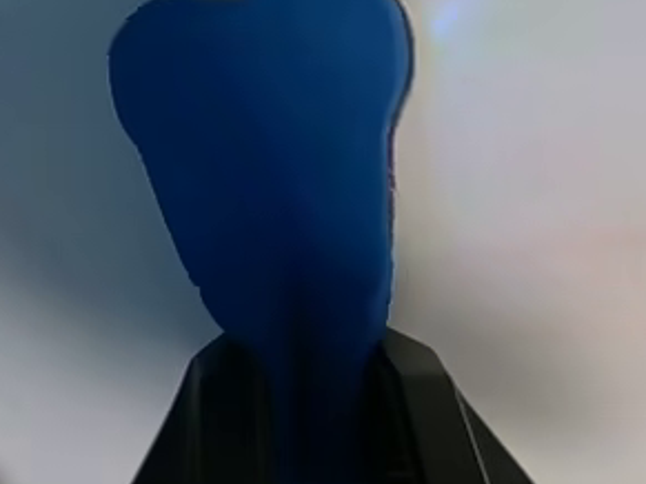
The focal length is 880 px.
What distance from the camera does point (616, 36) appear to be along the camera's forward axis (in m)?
0.125

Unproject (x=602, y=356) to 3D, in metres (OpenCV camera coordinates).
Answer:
(0.049, 0.020, 0.153)

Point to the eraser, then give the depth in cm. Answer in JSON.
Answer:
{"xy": [267, 127], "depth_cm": 11.4}

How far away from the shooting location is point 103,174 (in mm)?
149

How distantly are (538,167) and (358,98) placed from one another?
0.038 m

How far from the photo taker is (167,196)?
0.386ft

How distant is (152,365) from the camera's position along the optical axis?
0.169 m

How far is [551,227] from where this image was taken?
14.2 cm

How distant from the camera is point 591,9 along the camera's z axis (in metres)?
0.124

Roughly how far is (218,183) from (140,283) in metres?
0.050

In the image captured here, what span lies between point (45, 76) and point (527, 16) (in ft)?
0.246

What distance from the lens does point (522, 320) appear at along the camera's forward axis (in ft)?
0.497

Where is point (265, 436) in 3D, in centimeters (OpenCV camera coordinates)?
(-0.7, 2.2, 9.9)

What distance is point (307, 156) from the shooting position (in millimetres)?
114

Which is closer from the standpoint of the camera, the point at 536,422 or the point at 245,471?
the point at 245,471

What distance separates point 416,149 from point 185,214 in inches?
1.60

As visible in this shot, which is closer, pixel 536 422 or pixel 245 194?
pixel 245 194
